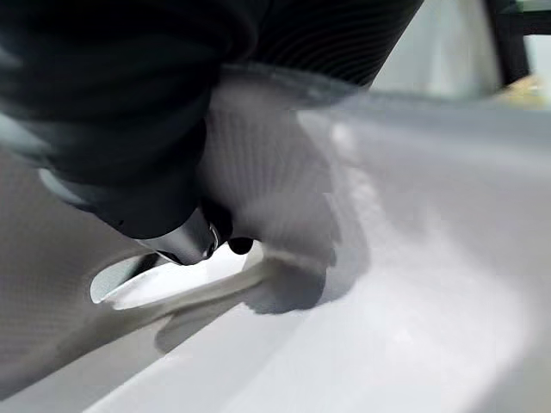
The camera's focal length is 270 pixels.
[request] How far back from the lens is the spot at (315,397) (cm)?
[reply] 8.0 cm
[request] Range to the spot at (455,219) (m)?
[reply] 0.065 m
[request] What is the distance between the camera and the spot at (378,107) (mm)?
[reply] 62 mm
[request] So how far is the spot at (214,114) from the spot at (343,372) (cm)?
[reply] 8.3 cm
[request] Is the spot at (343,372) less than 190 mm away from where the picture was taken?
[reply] yes
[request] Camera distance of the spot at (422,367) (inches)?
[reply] 3.0 in
